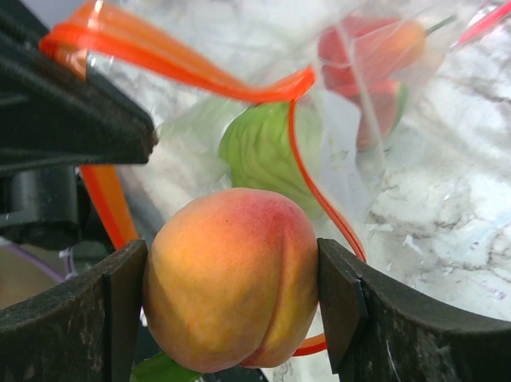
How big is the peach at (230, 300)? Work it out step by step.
Physical size ≈ 6.4 cm
Edge pixels: (230, 189), (230, 367)
Apparent size = 367 - 189 = 178 px
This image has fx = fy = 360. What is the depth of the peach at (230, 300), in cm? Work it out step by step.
Depth = focal length · physical size / apparent size = 360 · 6.4 / 178 = 12.9 cm
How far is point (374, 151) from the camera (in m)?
0.307
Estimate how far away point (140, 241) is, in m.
0.140
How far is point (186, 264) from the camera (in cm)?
12.0
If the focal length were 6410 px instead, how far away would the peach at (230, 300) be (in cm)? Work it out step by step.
Depth = focal length · physical size / apparent size = 6410 · 6.4 / 178 = 230.5 cm
